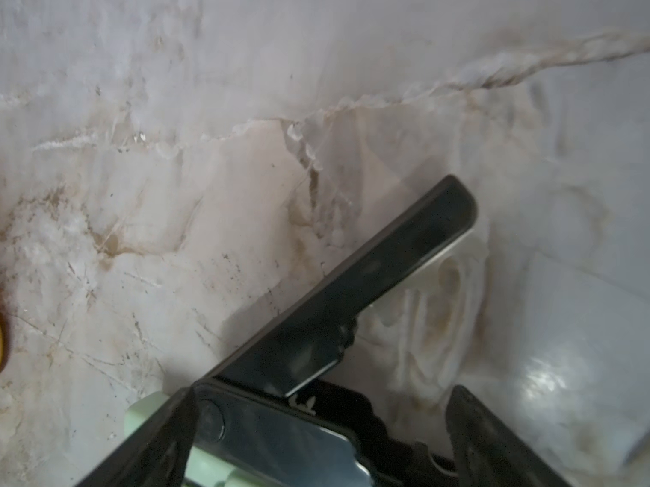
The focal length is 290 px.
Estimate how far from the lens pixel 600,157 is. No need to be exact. 0.09 meters
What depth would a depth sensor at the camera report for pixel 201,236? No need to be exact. 0.15 meters
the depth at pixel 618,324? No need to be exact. 0.09 meters
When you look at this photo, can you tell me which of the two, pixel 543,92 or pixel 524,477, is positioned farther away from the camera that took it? Pixel 543,92
